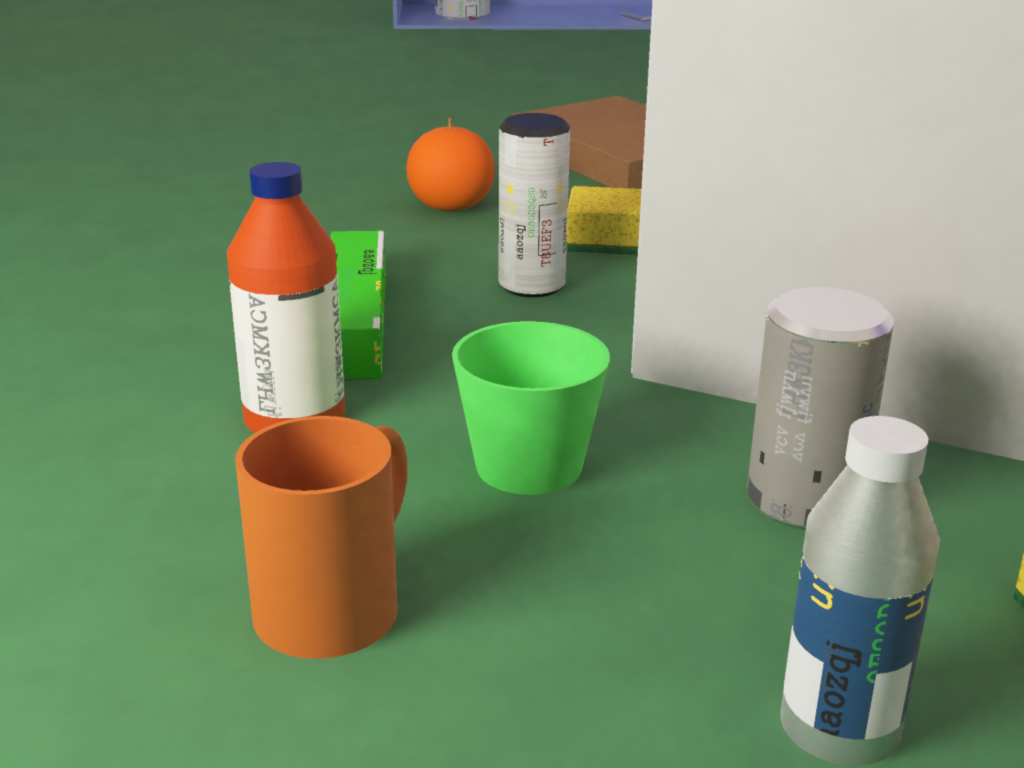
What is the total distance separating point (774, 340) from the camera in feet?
2.199

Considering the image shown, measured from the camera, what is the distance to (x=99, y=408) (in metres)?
0.823

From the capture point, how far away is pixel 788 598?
64.9 cm

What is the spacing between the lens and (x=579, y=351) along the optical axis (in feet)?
2.486

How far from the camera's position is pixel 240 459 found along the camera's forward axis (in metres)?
0.588

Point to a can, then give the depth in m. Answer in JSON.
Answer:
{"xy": [533, 203], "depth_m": 0.950}

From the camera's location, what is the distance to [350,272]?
3.058 ft

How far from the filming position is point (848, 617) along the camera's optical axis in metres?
0.512

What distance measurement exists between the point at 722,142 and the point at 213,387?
0.369m

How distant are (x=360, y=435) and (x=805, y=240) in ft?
1.043

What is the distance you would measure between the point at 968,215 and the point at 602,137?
583mm

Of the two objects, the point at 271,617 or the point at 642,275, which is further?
the point at 642,275

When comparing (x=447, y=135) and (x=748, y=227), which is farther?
(x=447, y=135)

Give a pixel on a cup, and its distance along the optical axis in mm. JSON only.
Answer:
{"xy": [530, 420], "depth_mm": 701}

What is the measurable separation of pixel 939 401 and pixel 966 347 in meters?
0.040

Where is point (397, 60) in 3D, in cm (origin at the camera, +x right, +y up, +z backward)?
(-15.3, 43.1, -168.8)

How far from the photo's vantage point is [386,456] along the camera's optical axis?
59.2 cm

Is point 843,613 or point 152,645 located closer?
point 843,613

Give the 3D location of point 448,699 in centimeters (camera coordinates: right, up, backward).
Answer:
(-2.9, -14.4, -58.0)
